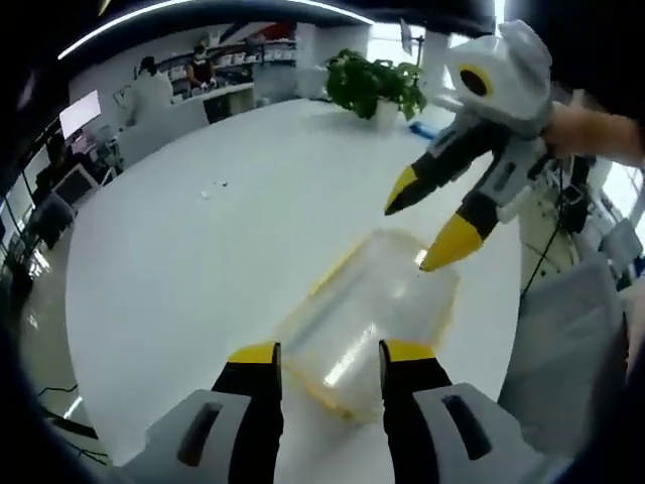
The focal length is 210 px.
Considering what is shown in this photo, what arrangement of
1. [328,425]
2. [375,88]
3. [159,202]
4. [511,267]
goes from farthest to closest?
[375,88] → [159,202] → [511,267] → [328,425]

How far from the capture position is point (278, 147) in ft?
1.757

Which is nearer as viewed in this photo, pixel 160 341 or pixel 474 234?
pixel 474 234

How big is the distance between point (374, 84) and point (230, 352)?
724mm

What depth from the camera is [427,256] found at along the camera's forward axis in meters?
0.137

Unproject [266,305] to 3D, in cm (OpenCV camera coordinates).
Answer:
(-7.3, 7.4, 23.8)

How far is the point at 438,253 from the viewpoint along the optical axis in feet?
0.423

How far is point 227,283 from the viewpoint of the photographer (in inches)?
9.98

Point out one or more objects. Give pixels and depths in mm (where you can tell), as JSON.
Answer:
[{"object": "clear plastic food container", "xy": [367, 321]}, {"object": "white table", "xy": [202, 262], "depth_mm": 274}, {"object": "bench", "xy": [180, 252], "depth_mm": 284}]

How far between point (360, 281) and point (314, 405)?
0.518 ft

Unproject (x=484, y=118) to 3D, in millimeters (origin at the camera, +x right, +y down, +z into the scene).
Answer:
(126, -100, 117)

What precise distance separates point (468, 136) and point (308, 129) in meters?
0.610

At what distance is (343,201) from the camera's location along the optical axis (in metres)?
0.374

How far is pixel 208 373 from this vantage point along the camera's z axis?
0.173m

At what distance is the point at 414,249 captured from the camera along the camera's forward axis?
0.993 ft

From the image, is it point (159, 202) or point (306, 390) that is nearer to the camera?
point (306, 390)

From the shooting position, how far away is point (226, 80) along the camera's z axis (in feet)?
9.424

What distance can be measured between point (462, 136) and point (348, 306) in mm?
213
